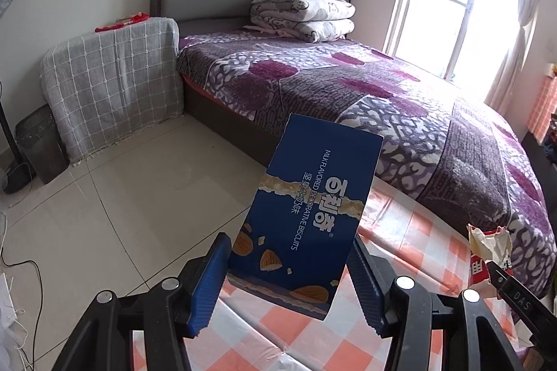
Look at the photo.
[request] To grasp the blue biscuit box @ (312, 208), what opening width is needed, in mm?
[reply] 51 mm
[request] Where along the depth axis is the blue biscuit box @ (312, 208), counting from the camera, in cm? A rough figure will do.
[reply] 11 cm
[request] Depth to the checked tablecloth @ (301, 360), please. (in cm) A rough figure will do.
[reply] 25 cm
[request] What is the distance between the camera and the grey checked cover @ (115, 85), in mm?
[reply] 764 mm
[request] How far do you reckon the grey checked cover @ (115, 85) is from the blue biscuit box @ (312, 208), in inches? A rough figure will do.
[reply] 42 in
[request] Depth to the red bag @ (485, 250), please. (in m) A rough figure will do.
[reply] 0.18 m
